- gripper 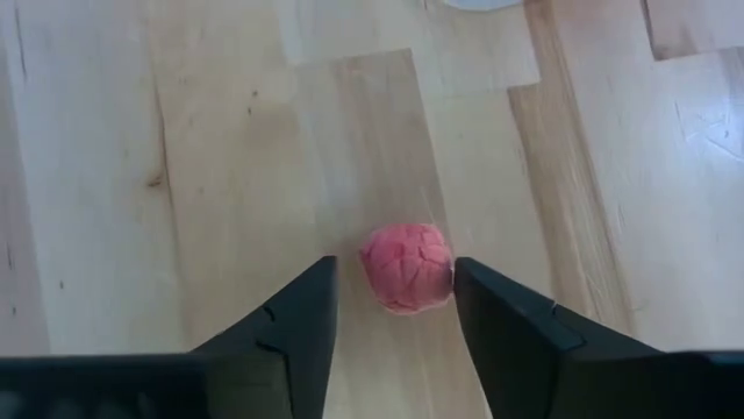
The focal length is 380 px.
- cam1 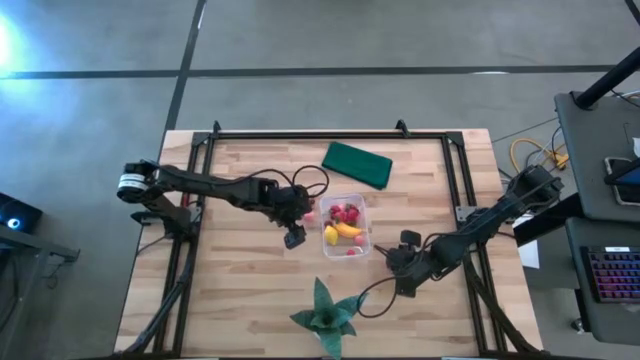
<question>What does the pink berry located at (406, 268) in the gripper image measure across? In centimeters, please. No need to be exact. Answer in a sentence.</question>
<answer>I'd say 3 cm.</answer>
